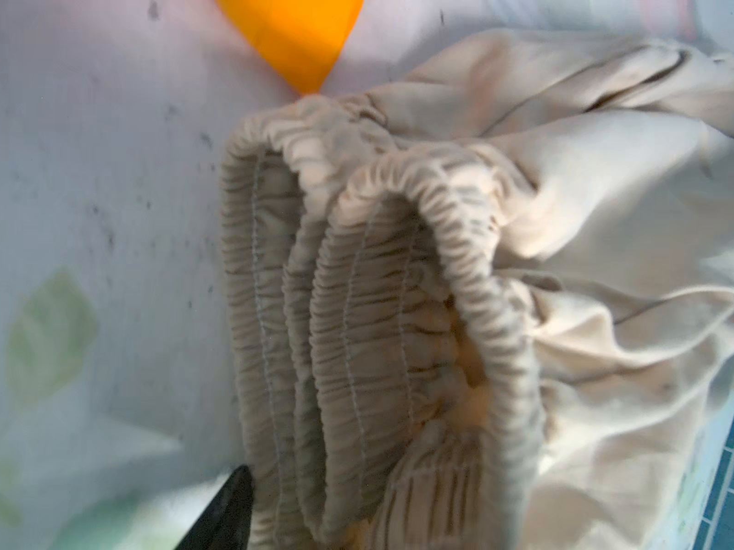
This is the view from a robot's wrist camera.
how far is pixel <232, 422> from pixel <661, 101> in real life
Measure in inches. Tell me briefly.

Straight-line distance, pixel <661, 101> to pixel <232, 422>: 7.5 inches.

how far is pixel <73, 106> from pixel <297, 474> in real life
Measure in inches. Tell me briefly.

Straight-line distance, pixel <297, 474> to pixel <73, 106>: 3.9 inches.

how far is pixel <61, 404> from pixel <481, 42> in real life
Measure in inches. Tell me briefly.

Straight-line distance, pixel <481, 42> to pixel <61, 404>: 6.5 inches.

